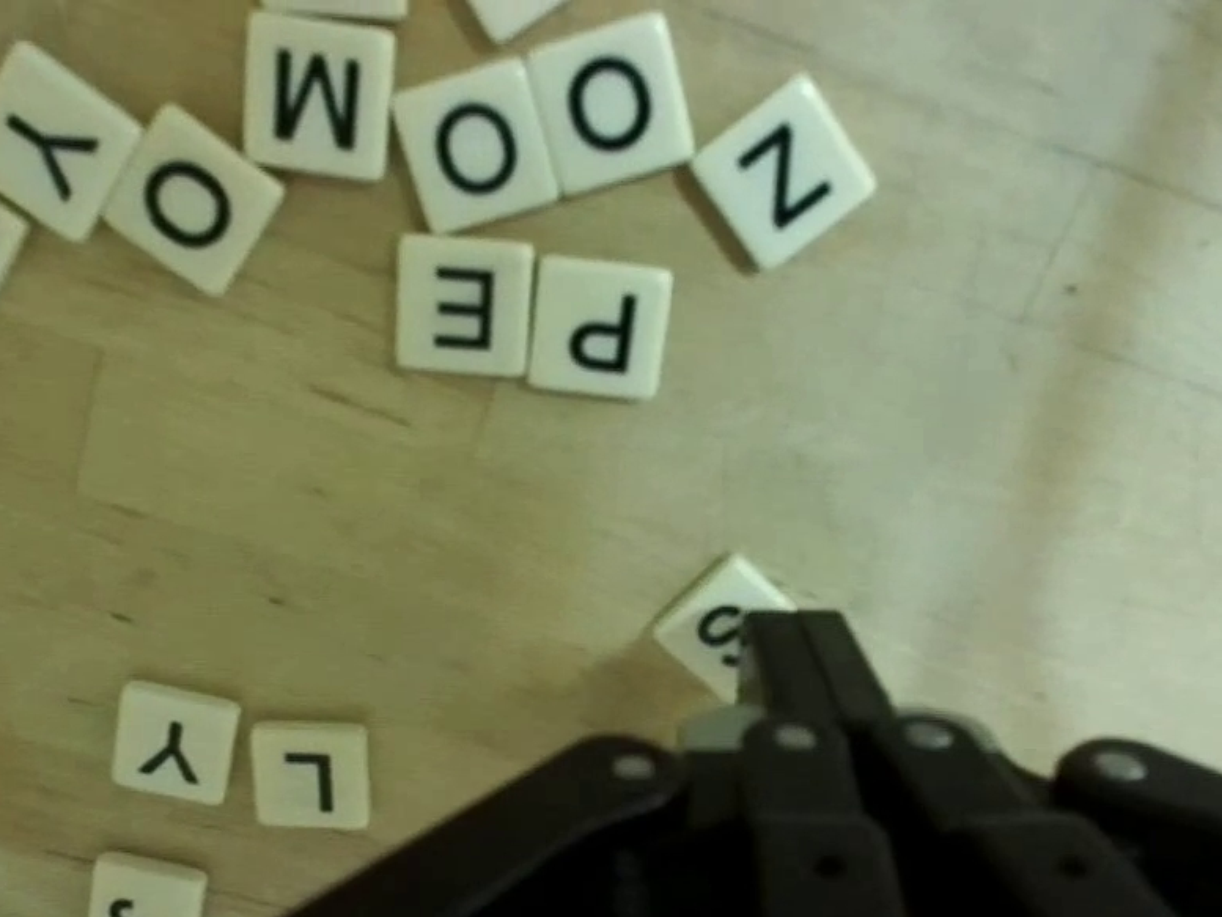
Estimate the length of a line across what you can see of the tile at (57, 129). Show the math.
Physical size: about 1.9 cm
Edges: (11, 200), (87, 85)
Size in the image = sqrt((87 - 11)^2 + (200 - 85)^2) = 138 px
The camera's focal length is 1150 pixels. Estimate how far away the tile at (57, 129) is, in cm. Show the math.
Distance from the camera = focal length * physical size / size in the image = 1150 * 1.9 / 138 = 15.8 cm
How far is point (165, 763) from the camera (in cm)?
19.1
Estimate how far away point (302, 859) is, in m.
0.203
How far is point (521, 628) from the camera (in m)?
0.186
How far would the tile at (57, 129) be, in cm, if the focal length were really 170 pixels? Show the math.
Distance from the camera = focal length * physical size / size in the image = 170 * 1.9 / 138 = 2.3 cm
